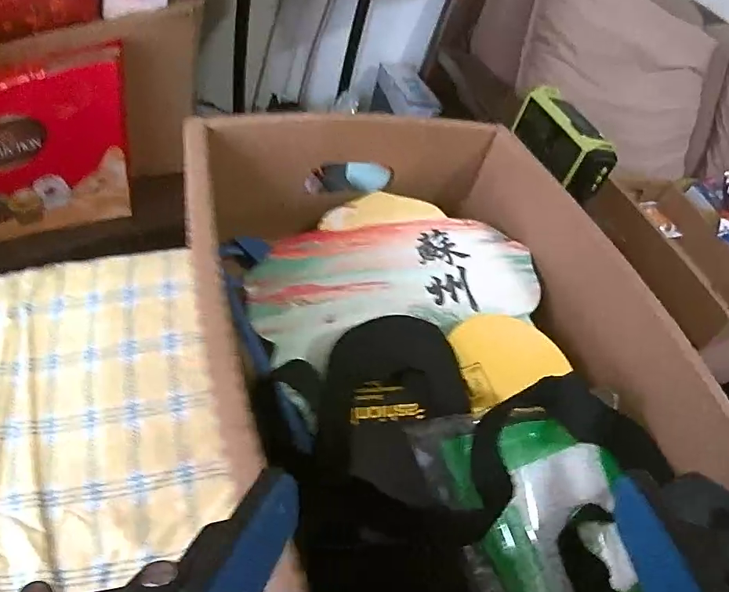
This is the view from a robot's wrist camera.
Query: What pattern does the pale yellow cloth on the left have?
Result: It has a plaid pattern of blue and white lines.
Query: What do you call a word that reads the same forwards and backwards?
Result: A palindrome
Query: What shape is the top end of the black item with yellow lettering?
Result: Its top end is rounded.
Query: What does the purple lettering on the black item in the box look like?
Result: The lettering is yellow, not purple.
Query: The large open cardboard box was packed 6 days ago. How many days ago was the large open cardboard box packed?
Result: 6 days ago
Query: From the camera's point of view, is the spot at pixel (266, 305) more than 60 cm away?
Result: No
